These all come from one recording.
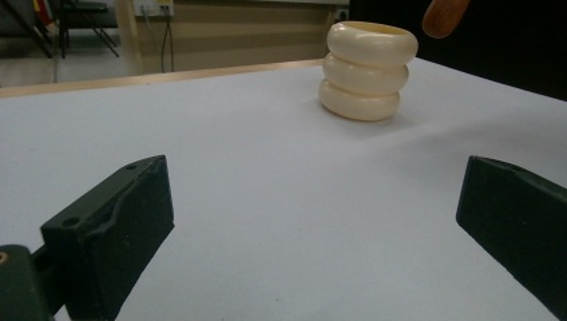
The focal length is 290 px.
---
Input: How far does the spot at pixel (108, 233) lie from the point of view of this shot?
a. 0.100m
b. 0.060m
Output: b. 0.060m
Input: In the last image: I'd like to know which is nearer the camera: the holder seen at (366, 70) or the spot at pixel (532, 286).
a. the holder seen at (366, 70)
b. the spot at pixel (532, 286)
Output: b. the spot at pixel (532, 286)
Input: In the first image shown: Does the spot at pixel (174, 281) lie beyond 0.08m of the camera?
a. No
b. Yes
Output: b. Yes
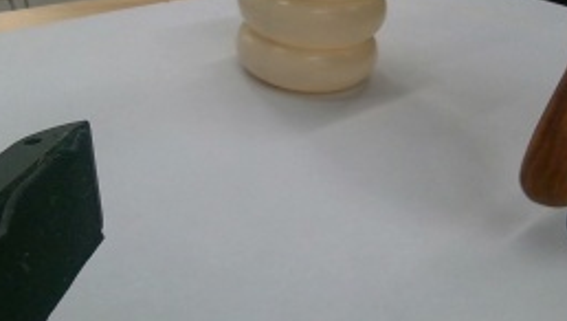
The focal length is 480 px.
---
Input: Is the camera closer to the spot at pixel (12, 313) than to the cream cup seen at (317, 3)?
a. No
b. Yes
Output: b. Yes
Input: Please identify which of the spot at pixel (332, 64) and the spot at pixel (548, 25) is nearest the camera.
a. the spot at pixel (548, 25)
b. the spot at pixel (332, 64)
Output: b. the spot at pixel (332, 64)
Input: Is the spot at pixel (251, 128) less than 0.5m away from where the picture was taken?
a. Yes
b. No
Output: a. Yes
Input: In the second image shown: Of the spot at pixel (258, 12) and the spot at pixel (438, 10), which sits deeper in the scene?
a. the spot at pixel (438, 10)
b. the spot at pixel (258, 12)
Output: a. the spot at pixel (438, 10)
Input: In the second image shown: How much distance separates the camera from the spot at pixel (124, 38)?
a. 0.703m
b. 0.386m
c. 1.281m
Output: b. 0.386m
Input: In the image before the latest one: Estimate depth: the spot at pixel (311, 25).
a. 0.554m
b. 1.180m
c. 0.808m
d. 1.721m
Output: d. 1.721m
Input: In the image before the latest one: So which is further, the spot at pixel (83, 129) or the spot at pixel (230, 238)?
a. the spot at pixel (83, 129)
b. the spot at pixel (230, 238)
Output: a. the spot at pixel (83, 129)
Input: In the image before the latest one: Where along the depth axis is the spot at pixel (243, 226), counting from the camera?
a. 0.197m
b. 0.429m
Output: a. 0.197m
